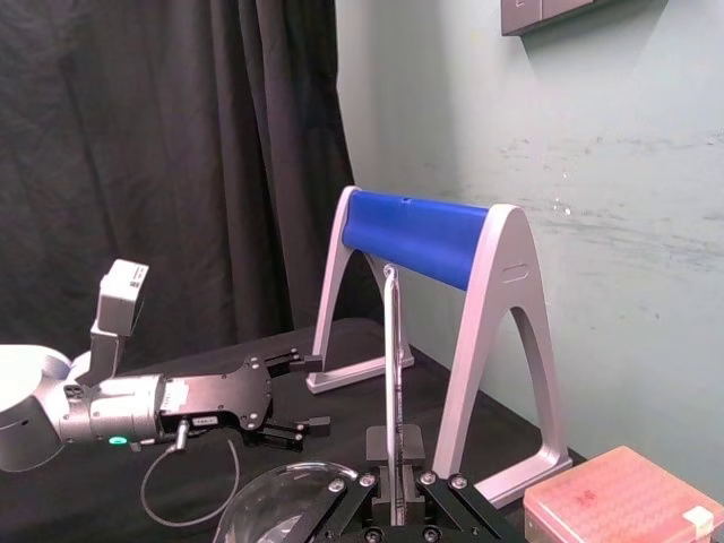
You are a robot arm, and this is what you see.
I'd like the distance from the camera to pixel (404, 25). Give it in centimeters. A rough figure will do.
approximately 104 centimeters
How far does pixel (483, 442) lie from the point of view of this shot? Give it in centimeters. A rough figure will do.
approximately 49 centimeters
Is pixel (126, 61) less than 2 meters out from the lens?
yep
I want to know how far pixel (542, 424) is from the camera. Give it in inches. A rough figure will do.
approximately 17 inches
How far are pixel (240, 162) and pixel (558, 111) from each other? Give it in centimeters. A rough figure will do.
approximately 69 centimeters
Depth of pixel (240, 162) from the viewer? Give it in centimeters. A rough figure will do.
approximately 104 centimeters
